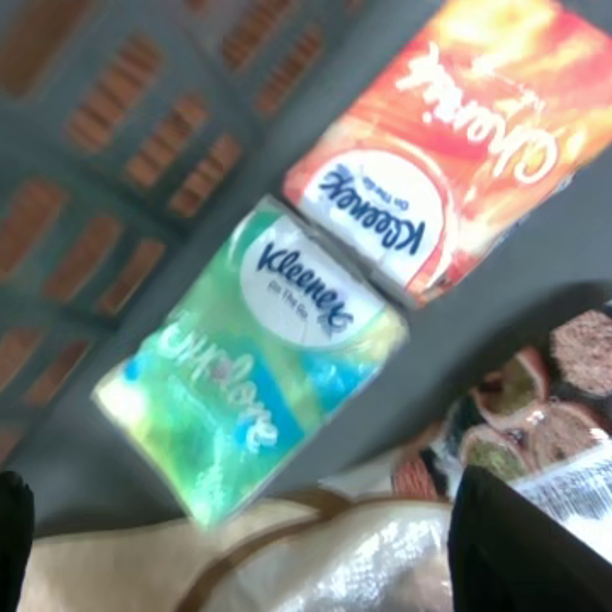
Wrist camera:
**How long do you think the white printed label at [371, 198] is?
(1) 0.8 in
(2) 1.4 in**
(2) 1.4 in

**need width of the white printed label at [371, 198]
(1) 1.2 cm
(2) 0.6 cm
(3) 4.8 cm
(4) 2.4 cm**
(4) 2.4 cm

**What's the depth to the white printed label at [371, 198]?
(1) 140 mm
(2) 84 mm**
(1) 140 mm

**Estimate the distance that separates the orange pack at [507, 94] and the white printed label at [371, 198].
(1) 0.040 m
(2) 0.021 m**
(1) 0.040 m

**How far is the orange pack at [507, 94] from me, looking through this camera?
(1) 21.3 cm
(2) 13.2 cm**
(2) 13.2 cm

